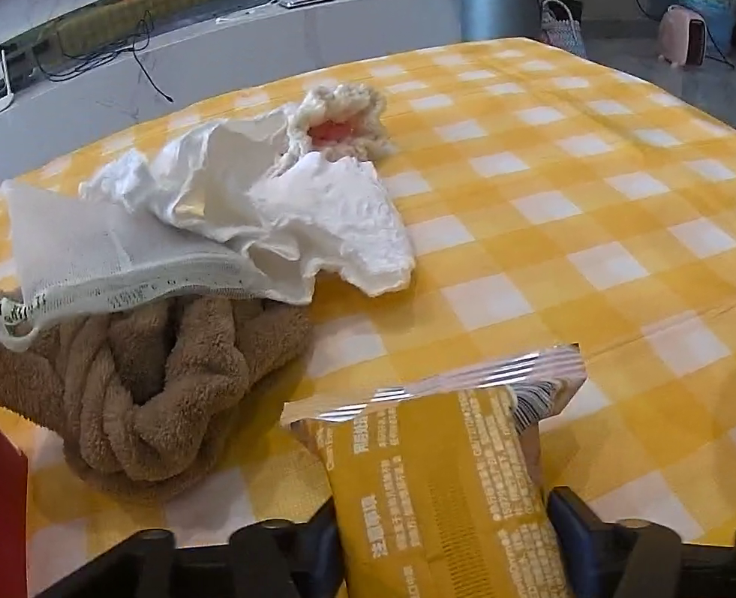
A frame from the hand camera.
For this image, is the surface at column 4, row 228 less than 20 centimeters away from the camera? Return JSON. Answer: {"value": false}
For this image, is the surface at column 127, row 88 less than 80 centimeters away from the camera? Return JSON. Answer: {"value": false}
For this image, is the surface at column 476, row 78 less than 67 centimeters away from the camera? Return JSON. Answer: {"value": true}
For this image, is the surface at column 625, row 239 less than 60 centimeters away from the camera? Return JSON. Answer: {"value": true}
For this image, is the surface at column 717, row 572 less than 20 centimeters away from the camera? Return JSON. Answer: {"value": true}
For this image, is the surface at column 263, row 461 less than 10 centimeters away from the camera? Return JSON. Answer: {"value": false}
